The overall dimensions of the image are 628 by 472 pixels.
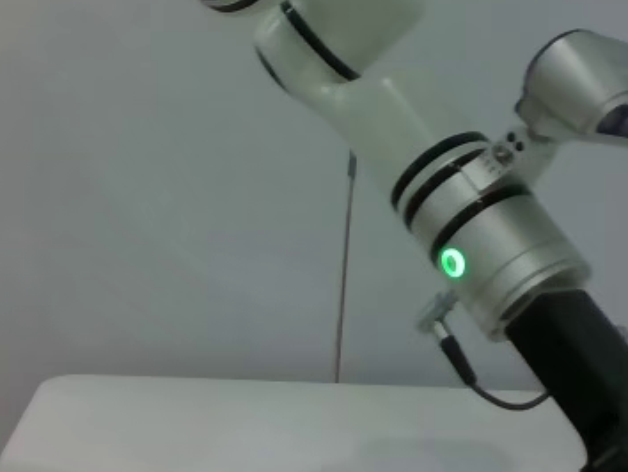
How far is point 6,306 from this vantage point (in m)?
0.77

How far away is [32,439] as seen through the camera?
0.66 metres

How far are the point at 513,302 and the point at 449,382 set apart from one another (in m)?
0.37

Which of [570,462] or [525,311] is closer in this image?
[525,311]

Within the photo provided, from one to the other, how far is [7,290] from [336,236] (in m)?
0.23

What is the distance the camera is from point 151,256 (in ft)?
2.53

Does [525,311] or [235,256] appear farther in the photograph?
[235,256]

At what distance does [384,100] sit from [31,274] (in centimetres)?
36.8

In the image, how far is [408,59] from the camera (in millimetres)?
752

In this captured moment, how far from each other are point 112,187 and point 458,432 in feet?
0.96

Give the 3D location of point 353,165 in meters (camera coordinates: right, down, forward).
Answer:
(0.029, -0.050, 0.764)

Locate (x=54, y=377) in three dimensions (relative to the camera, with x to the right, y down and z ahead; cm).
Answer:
(-18.7, 10.2, 78.5)

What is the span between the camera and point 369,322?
794mm

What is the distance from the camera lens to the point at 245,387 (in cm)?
77.4

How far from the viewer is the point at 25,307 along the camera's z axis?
772 millimetres

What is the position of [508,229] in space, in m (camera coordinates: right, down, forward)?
(0.084, -0.003, 0.463)

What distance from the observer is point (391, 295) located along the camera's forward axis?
2.592ft

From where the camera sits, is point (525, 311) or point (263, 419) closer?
point (525, 311)

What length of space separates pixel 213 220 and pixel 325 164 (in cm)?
9.0

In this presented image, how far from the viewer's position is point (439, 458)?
68.5cm

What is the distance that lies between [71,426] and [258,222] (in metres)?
0.19
